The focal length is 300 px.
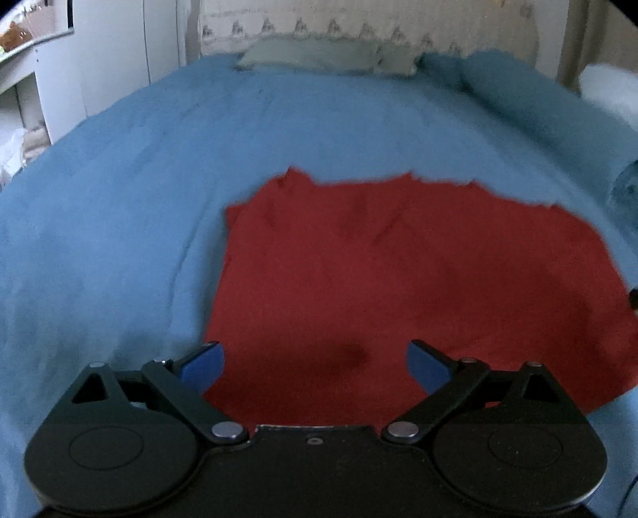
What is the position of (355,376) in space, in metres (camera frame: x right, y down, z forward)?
(0.021, 0.059, 0.154)

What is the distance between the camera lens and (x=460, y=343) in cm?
16.8

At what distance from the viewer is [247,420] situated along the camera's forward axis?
13.3 cm

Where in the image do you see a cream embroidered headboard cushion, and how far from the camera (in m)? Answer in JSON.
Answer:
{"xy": [359, 24], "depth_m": 0.994}

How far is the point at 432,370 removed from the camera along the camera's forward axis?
0.107 metres

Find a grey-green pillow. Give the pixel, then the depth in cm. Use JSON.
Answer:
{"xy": [319, 55], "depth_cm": 83.4}

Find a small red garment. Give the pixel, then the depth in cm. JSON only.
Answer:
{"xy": [398, 271], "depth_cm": 20.6}

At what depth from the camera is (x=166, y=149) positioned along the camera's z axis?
349 millimetres

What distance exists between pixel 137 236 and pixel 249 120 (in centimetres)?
29.8

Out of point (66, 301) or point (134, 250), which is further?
point (134, 250)

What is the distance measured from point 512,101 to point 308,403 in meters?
0.938

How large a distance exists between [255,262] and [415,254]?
0.121 m

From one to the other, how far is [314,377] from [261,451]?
4.02 inches

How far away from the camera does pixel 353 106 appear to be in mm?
516

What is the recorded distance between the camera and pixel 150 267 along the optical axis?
20.3 centimetres

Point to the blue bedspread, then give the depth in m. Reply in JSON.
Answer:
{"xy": [119, 191], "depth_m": 0.274}

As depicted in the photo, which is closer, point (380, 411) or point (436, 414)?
point (436, 414)

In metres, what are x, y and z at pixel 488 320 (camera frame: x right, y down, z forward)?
(0.120, 0.036, 0.179)

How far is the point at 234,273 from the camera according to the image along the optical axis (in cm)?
19.3

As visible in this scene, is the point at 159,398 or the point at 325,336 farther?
the point at 325,336

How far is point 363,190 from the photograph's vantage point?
0.916ft
